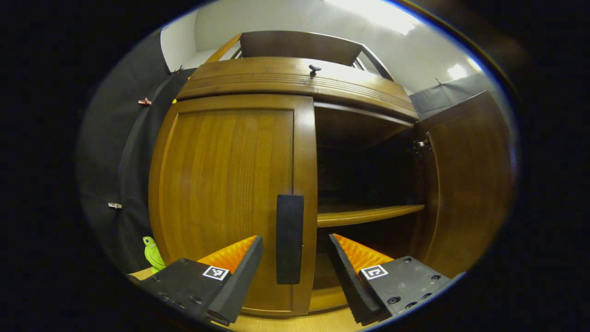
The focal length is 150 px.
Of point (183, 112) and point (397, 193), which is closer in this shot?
point (183, 112)

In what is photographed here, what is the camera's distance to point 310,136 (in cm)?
19.7

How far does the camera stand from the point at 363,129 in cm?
32.1

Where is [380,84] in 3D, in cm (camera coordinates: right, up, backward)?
(21.6, 23.3, -25.9)

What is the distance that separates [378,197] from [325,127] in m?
0.31

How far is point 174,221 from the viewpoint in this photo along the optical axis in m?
0.16

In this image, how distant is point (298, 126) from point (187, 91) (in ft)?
0.80

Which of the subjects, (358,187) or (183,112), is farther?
(358,187)

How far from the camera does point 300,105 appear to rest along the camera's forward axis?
20.8 cm

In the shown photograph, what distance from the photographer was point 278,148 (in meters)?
0.19

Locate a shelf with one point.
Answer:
(368, 213)

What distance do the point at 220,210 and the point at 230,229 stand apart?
32 millimetres

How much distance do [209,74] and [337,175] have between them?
0.56m

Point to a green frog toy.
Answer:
(150, 251)

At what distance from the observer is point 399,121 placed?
9.91 inches

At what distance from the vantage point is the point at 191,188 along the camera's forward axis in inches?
6.72

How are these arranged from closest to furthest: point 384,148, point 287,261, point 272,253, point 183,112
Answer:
point 287,261 → point 272,253 → point 183,112 → point 384,148

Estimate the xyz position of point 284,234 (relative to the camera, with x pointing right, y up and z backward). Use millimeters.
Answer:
(-9, -85, -148)

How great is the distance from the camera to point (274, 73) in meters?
0.23
